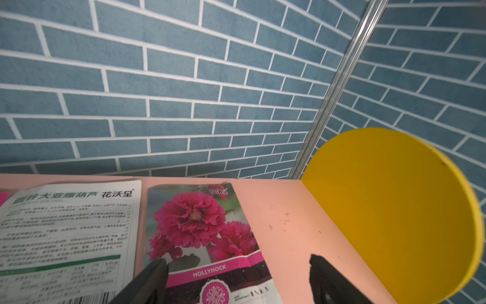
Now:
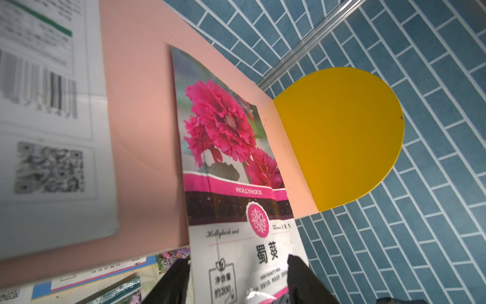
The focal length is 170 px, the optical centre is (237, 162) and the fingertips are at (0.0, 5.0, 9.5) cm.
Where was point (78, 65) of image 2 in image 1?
[119, 277]
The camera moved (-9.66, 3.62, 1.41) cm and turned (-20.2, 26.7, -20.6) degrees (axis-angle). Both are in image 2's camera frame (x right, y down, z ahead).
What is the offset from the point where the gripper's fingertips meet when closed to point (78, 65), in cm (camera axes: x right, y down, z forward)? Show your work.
In image 1: (119, 277)
Lens distortion: small
Corrected for the turn = (119, 277) rotated by (20.2, -26.7, 20.6) degrees = (-78, 165)
Disparity in x = -78 − 78 = -156 px
Pixels from centre = -78 − 237 = -315 px
Depth = (focal length × move right − pixels from centre × move ahead) ÷ disparity = (170 × (-9.66) − (-315) × 1.41) ÷ (-156) = (-1642.2 − (-444.15)) ÷ (-156) = -1198.05 ÷ (-156) = 7.7 cm
Right of the camera ≈ -7.2 cm
Down from the camera ≈ -4.1 cm
From the fingertips = (right, down, depth) − fingertips = (-7.2, -4.1, 7.7) − (0.0, 5.0, 9.5) = (-7.2, -9.1, -1.8) cm
Is that point where the fingertips would close? no
